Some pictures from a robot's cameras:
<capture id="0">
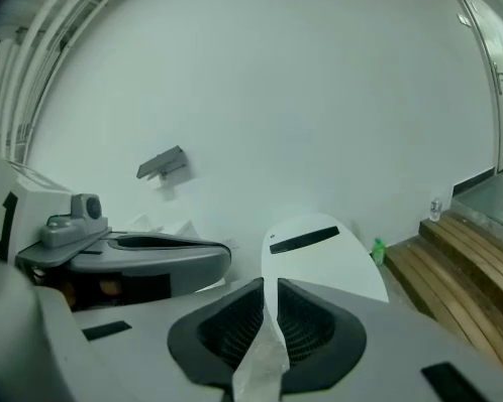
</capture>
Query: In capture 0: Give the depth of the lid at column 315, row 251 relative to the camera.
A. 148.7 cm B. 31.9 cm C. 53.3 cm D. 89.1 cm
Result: C
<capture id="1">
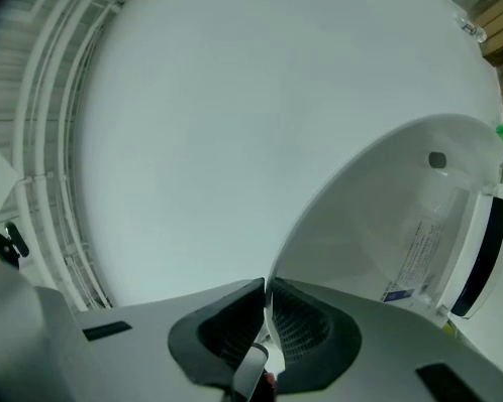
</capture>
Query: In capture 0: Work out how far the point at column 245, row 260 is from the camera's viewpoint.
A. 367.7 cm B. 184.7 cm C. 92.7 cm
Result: C
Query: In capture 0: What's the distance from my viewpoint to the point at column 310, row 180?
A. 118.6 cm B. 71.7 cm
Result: B
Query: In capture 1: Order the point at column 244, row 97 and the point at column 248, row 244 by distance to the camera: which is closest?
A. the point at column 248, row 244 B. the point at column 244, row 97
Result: B
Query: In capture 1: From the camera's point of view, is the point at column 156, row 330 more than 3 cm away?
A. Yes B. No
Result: A
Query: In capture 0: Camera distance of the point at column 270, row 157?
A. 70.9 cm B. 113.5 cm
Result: A
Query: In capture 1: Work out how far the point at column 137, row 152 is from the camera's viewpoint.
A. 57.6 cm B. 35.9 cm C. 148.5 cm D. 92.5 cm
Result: A
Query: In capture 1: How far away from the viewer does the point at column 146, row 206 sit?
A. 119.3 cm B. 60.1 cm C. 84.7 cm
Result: B
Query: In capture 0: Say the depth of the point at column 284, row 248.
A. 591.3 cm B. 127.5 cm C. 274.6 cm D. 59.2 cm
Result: D
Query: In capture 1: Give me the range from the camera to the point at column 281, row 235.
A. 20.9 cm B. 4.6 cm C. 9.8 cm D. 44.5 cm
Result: D
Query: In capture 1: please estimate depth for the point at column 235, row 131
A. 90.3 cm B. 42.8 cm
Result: B
